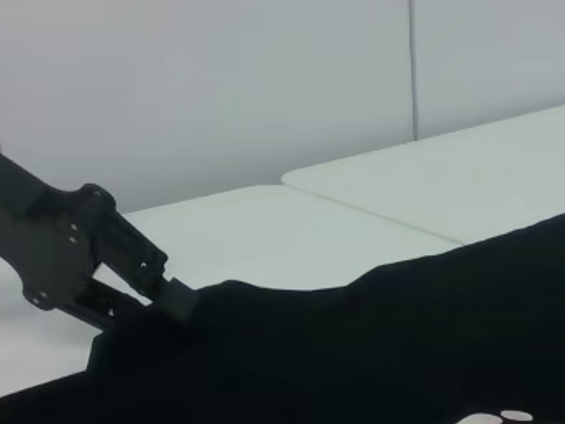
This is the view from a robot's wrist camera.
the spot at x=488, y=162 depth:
88.0cm
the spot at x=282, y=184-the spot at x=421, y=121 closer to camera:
the spot at x=282, y=184
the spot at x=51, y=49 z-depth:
83.7cm
